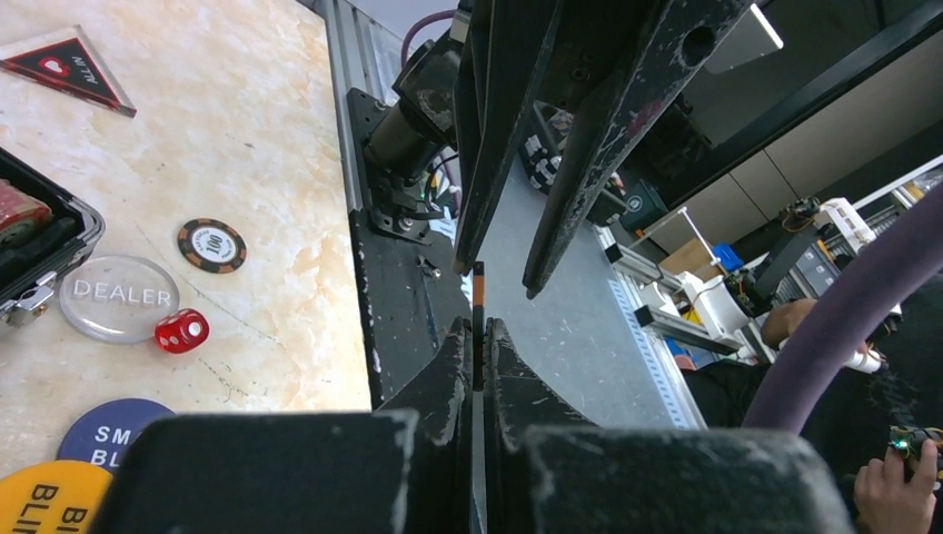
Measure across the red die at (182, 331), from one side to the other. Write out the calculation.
Real size ~ 1.9 cm
Edges: (174, 314), (190, 348)
Apparent size = sqrt((190 - 174)**2 + (348 - 314)**2) = 38 px
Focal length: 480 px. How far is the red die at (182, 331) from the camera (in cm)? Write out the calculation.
Depth = focal length * real size / apparent size = 480 * 1.9 / 38 = 24.0 cm
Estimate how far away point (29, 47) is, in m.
0.283
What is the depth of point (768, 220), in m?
4.383
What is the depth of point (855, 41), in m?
3.999
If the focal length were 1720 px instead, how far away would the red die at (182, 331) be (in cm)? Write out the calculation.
Depth = focal length * real size / apparent size = 1720 * 1.9 / 38 = 86.0 cm
